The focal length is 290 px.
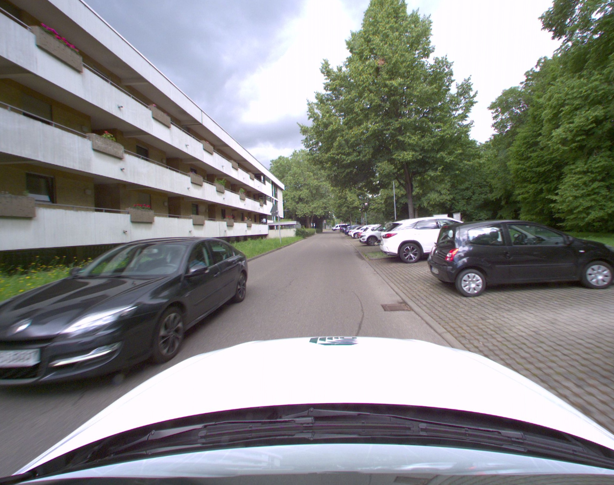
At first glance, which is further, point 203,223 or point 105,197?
point 203,223

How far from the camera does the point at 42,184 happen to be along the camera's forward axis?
38.7 ft

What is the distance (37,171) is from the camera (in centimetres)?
1125

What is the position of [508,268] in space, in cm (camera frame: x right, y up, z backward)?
(396, -50, -544)

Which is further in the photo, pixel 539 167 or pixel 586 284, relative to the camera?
pixel 539 167

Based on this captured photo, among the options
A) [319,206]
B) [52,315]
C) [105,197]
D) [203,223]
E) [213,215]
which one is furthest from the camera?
[319,206]

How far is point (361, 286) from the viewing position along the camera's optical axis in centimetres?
762

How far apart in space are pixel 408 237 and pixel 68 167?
12419 mm

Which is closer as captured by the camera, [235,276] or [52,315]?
[52,315]

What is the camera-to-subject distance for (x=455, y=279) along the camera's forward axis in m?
5.73

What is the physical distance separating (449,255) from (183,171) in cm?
2044

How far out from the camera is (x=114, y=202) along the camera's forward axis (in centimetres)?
1525

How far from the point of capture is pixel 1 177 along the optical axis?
398 inches

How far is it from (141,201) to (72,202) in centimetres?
438

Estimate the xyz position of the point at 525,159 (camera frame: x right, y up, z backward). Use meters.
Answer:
(19.14, 7.15, -23.66)

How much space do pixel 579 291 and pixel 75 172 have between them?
1666cm

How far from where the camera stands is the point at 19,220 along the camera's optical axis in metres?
9.12

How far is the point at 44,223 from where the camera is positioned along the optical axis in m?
9.91

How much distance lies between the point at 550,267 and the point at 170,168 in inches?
701

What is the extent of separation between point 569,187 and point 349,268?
14493mm

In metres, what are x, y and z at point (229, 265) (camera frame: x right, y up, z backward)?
(-1.44, -0.41, -5.66)

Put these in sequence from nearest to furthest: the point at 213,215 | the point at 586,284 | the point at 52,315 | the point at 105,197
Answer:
the point at 52,315 → the point at 586,284 → the point at 105,197 → the point at 213,215

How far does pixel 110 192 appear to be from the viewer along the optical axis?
15262 mm
